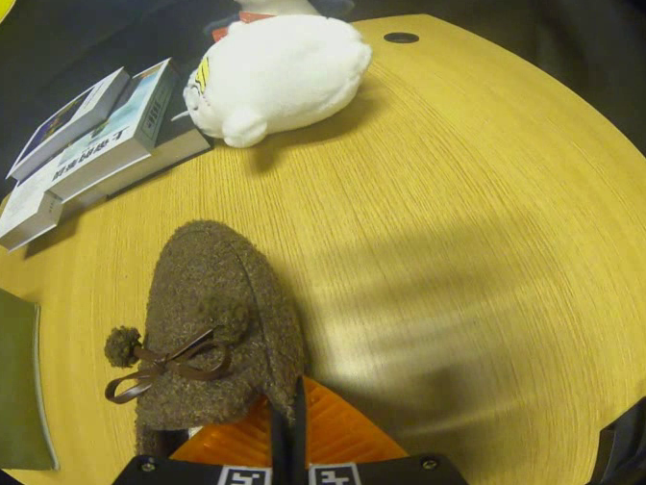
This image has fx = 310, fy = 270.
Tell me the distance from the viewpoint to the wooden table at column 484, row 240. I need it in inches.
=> approx. 7.9 inches
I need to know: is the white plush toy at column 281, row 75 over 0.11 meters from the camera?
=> yes
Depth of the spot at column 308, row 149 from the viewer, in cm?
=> approx. 28.5 centimeters
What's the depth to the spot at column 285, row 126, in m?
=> approx. 0.264 meters
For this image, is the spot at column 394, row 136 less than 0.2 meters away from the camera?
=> no
